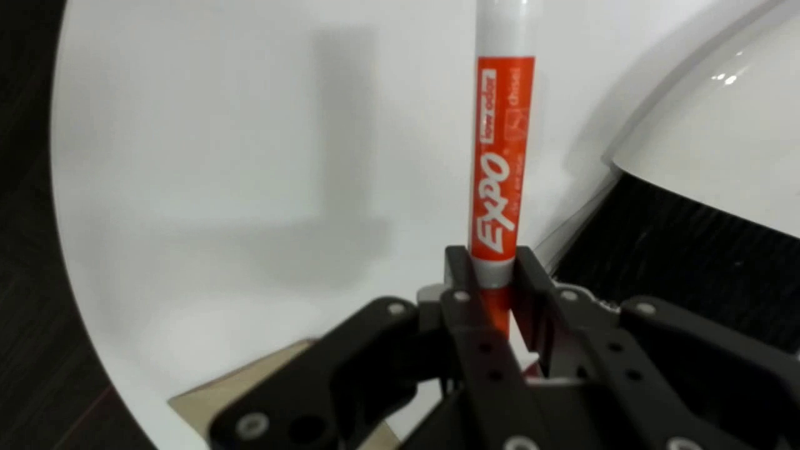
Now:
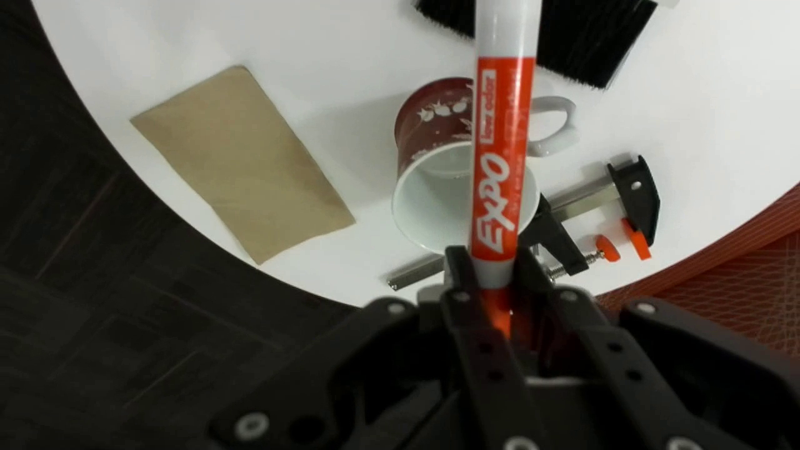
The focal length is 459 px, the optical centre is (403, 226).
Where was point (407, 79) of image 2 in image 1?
hidden
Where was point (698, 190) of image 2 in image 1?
out of view
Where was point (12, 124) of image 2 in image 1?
[43, 304]
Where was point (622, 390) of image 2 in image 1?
on the gripper
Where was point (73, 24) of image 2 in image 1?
[123, 301]
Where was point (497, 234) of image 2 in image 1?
moved
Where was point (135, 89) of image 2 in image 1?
[186, 366]
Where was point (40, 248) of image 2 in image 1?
[48, 432]
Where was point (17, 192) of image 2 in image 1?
[35, 372]
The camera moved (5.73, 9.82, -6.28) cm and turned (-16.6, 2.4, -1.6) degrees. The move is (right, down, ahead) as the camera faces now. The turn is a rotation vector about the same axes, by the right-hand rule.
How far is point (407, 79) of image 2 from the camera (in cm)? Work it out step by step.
Same point in image 1: hidden, so can't triangulate
Depth ~ 33.3 cm
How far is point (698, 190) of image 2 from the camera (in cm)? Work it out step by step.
Same point in image 1: out of view, so can't triangulate
Depth ~ 40.8 cm
